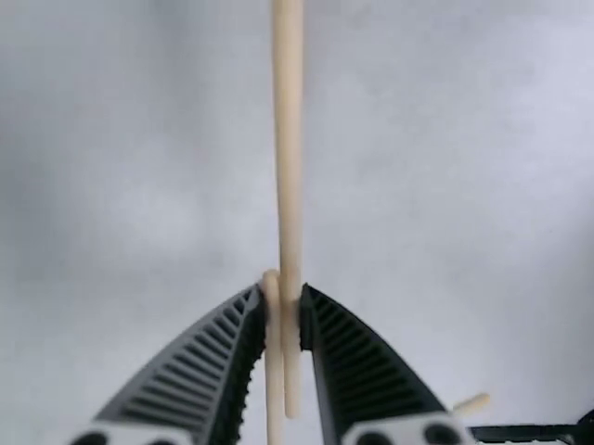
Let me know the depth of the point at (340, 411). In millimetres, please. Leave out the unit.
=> 88
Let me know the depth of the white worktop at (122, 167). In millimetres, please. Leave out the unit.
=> 150
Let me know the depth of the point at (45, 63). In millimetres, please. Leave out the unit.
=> 130
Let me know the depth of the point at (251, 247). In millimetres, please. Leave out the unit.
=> 172
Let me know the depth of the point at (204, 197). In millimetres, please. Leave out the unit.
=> 158
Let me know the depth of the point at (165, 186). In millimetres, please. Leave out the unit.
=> 155
